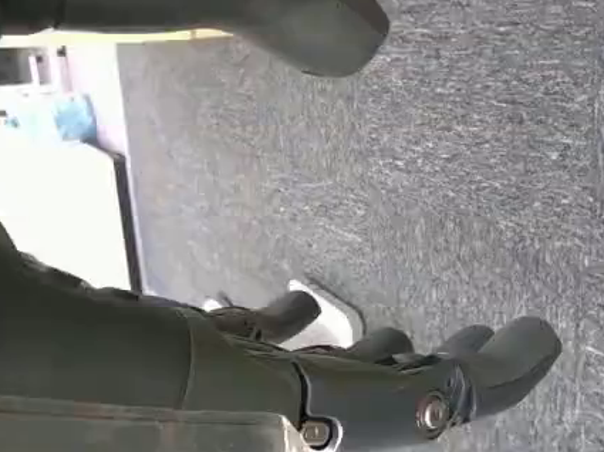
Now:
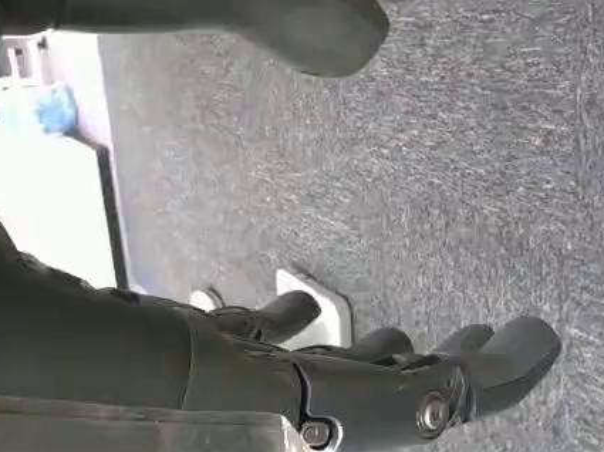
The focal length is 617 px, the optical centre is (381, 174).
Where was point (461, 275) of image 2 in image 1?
[475, 289]
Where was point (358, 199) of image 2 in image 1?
[372, 211]
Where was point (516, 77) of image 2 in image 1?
[533, 90]
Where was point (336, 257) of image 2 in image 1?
[349, 269]
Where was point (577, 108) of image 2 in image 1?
[595, 122]
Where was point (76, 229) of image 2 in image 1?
[92, 238]
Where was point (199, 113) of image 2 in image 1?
[215, 122]
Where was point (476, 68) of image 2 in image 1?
[493, 81]
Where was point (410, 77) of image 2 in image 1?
[425, 89]
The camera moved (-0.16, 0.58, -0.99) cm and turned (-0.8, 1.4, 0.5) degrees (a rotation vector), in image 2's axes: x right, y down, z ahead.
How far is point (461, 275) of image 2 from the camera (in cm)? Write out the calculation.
Same point in image 1: (475, 289)
Lens distortion: small
Corrected for the turn = (475, 289) rotated by (0.8, -1.4, -0.5) degrees = (460, 279)
Parallax in y = 279 − 275 = 4 px, too small to triangulate
Depth by eye ≈ 99.6 cm
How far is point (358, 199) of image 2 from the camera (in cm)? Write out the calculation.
Same point in image 1: (372, 211)
Lens distortion: small
Corrected for the turn = (372, 211) rotated by (0.8, -1.4, -0.5) degrees = (357, 203)
Parallax in y = 203 − 199 = 4 px, too small to triangulate
Depth by eye ≈ 118.9 cm
